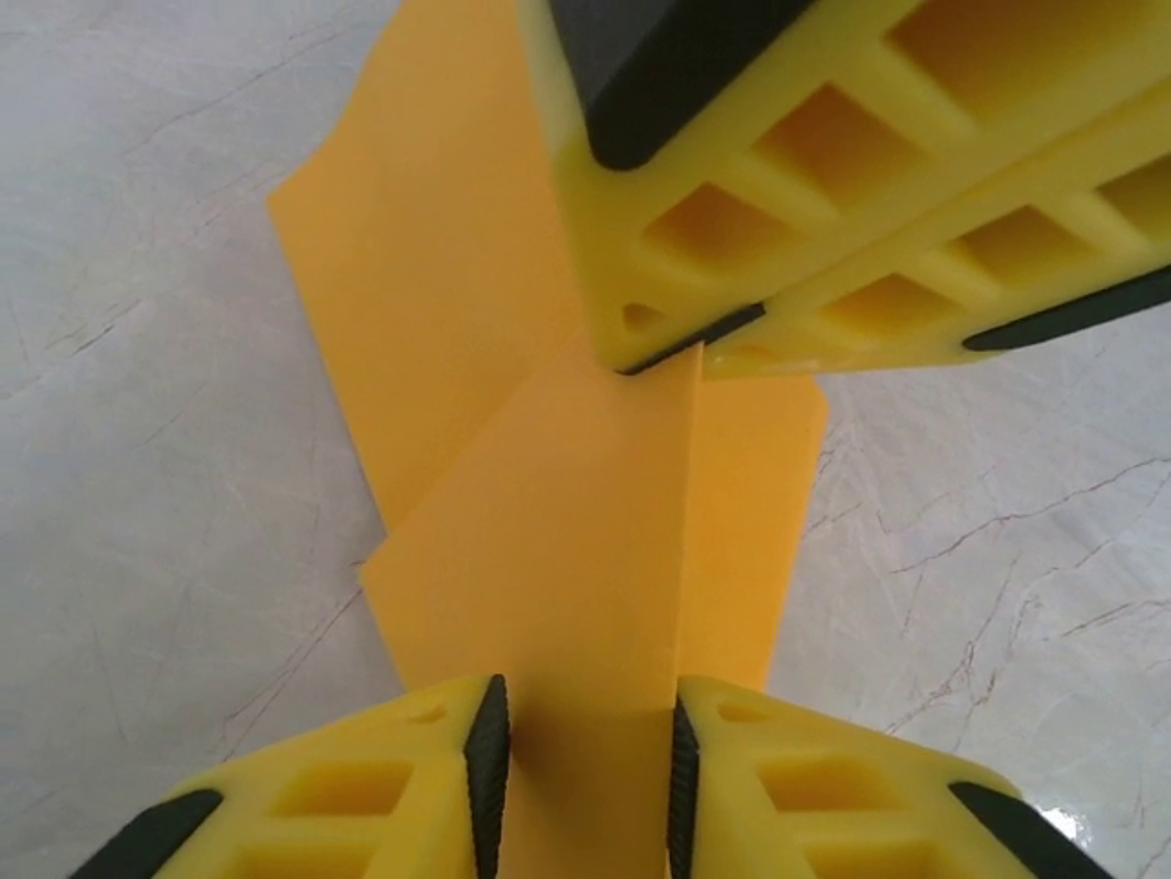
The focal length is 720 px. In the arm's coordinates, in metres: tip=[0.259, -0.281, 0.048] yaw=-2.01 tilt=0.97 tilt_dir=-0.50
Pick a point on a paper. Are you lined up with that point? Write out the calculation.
Paper: at (551, 531)
Where the gripper would land if lowered vertically: (581, 713)
Gap right in the image: about -0.005 m
Gap up in the image: about 0.021 m
Image right, in the arm's axes = (cos(yaw), sin(yaw)) = (cos(-2.01), sin(-2.01)) = (-0.425, -0.905)
Image up, in the arm's axes = (-sin(yaw), cos(yaw)) = (0.905, -0.425)
Move = gap right * image right + gap up * image up = -0.005 * (-0.425, -0.905) + 0.021 * (0.905, -0.425) = (0.021, -0.004) m
New position = tip + move = (0.259, -0.281) + (0.021, -0.004) = (0.280, -0.285) m
Distance to move = sqrt(0.021^2 + (-0.004)^2) = 0.021 m
Lined up (within 0.02 m)? 0.021 >= 0.02, so no
